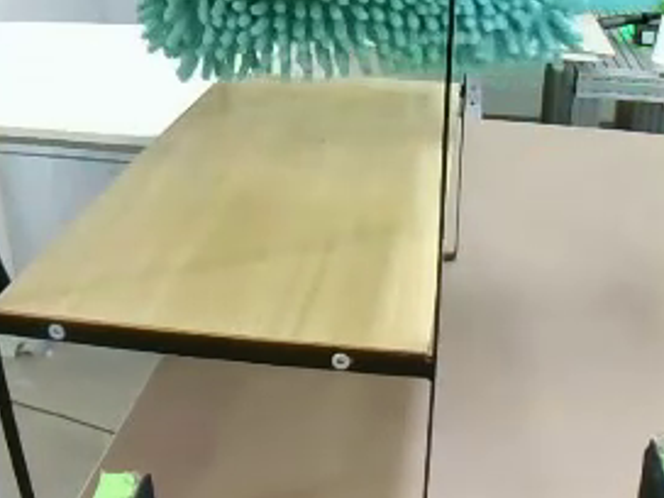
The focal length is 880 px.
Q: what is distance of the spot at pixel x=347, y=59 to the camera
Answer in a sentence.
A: The spot at pixel x=347, y=59 appears at a camera distance of 51.2 cm.
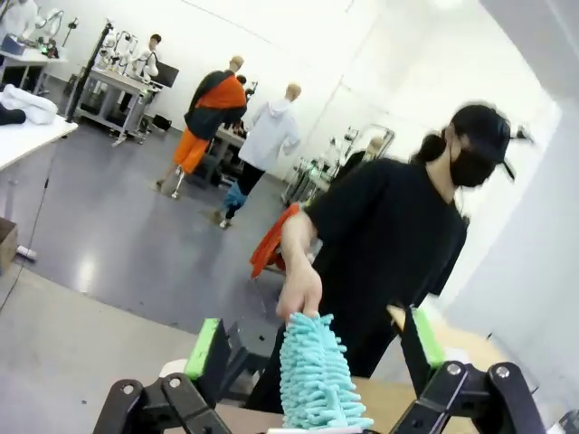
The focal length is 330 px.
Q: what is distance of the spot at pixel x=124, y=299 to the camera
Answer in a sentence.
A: The spot at pixel x=124, y=299 appears at a camera distance of 184.3 cm.
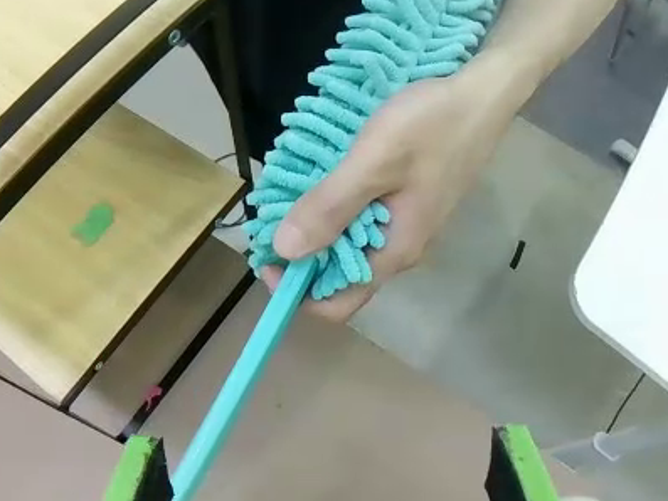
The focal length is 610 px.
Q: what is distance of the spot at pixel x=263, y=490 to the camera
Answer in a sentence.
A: The spot at pixel x=263, y=490 appears at a camera distance of 48.7 cm.
